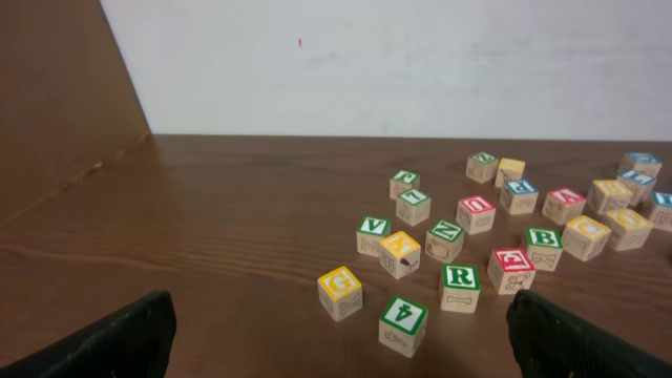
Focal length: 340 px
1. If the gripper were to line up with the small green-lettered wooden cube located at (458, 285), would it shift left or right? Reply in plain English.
To line up with the small green-lettered wooden cube located at (458, 285), the gripper must shift right.
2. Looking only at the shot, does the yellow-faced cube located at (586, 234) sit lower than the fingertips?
No.
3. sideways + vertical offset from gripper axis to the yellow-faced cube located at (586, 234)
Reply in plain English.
The in-plane displacement from the gripper axis to the yellow-faced cube located at (586, 234) amounts to 24.5 cm right and 11.4 cm down.
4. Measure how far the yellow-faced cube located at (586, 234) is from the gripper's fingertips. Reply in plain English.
The gap from the gripper tips to the yellow-faced cube located at (586, 234) is around 34.2 cm.
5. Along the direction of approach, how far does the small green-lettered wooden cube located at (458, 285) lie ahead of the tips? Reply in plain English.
In the pointing direction, the distance still to close between the jaws and the small green-lettered wooden cube located at (458, 285) is 15.6 cm.
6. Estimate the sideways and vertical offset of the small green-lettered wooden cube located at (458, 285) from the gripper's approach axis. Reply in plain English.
In the gripper frame, pointing the fingers straight at the small green-lettered wooden cube located at (458, 285) calls for a shift of 10.4 cm right and 13.1 cm down.
